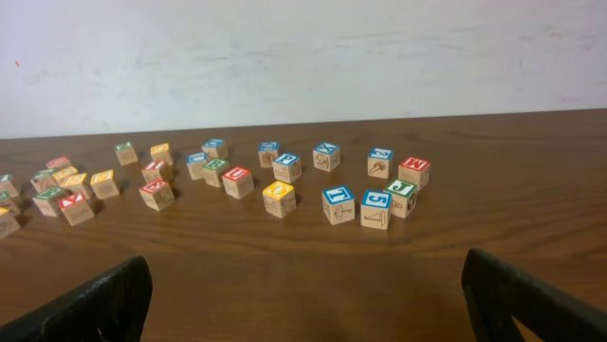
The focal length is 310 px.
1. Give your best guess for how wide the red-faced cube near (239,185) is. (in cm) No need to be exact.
Around 4cm.
